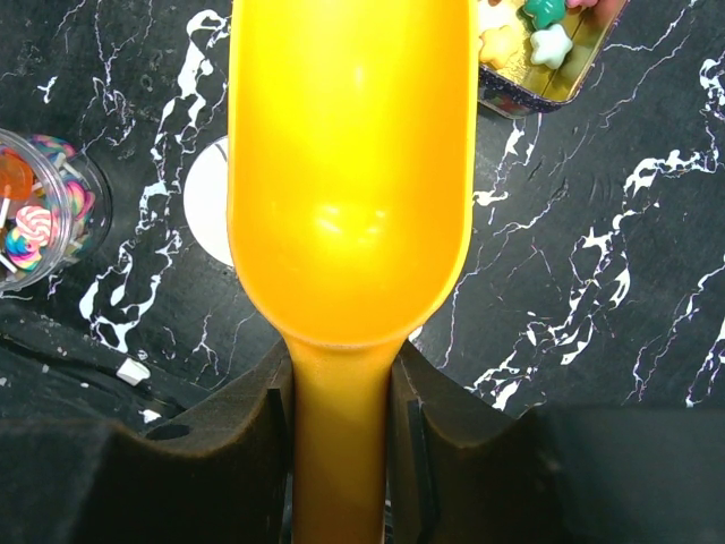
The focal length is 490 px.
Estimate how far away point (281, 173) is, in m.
0.123
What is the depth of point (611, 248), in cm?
32.9
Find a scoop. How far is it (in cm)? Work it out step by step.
Location: (354, 74)
Edge pixels: (237, 270), (458, 272)
Span in pixels = √((458 − 237)² + (272 − 270)²) = 221 px
True span ≈ 5.1 cm
Depth = focal length × true span / span in pixels = 490 × 5.1 / 221 = 11.3 cm
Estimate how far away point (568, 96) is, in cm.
25.1
